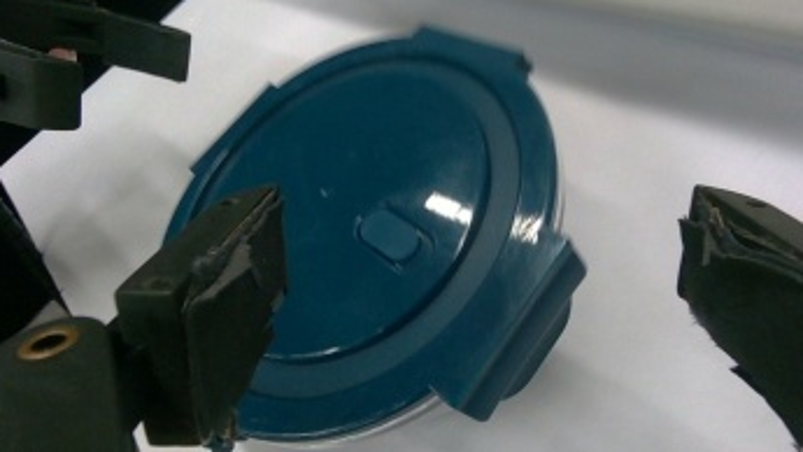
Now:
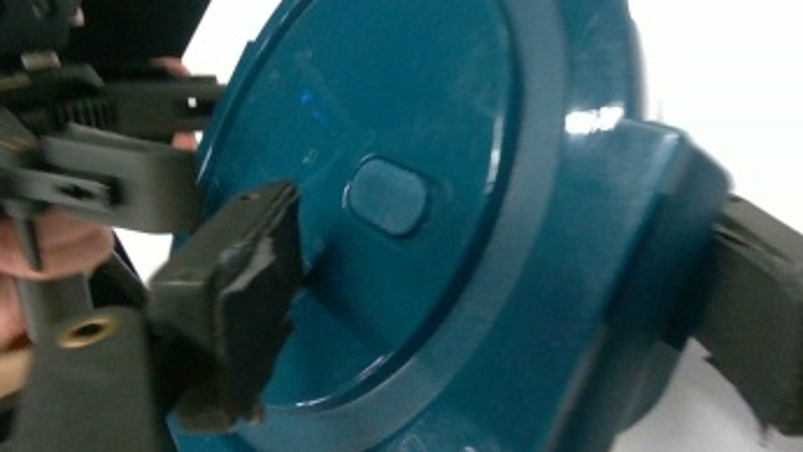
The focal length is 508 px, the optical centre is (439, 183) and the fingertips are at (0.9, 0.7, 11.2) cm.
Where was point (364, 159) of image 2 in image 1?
[377, 207]
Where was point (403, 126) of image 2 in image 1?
[407, 192]
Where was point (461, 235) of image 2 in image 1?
[439, 269]
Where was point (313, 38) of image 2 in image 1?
[322, 109]
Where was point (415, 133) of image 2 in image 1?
[415, 199]
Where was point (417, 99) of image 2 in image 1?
[418, 179]
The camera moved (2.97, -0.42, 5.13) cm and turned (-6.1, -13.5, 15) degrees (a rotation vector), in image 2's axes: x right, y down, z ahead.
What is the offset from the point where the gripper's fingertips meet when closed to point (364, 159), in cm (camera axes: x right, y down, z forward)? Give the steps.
Same point in image 1: (377, 207)
Lens distortion: small
With the camera's turn undone = (377, 207) rotated by (6.1, 13.5, -15) degrees = (497, 153)
Disparity in x = 497 − 364 = 133 px
Pixels from centre = 497 − 439 = 58 px
Depth = (focal length × move right − pixels from centre × move ahead) / disparity = (508 × 2.97 − 58 × 5.13) / 133 = (1508.76 − 297.54) / 133 = 1211.22 / 133 = 9.1 cm
Right of the camera = (x − centre x) × depth / focal length = (364 − 439) × 9.1 / 508 = -1.3 cm
Down from the camera = (y − centre y) × depth / focal length = (159 − 183) × 9.1 / 508 = -0.4 cm
From the fingertips = (right, down, depth) − fingertips = (-1.3, -0.4, 9.1) − (0.9, 0.7, 11.2) = (-2.2, -1.1, -2.1) cm
Between the fingers? maybe
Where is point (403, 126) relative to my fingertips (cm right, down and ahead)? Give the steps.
Same point in image 1: (407, 192)
Lens distortion: small
With the camera's turn undone = (407, 192) rotated by (6.1, 13.5, -15) degrees = (523, 130)
Disparity in x = 523 − 403 = 120 px
Pixels from centre = 523 − 439 = 84 px
Depth = (focal length × move right − pixels from centre × move ahead) / disparity = (508 × 2.97 − 84 × 5.13) / 120 = (1508.76 − 430.92) / 120 = 1077.84 / 120 = 9.0 cm
Right of the camera = (x − centre x) × depth / focal length = (403 − 439) × 9.0 / 508 = -0.6 cm
Down from the camera = (y − centre y) × depth / focal length = (126 − 183) × 9.0 / 508 = -1.0 cm
From the fingertips = (right, down, depth) − fingertips = (-0.6, -1.0, 9.0) − (0.9, 0.7, 11.2) = (-1.5, -1.7, -2.2) cm
Between the fingers? no
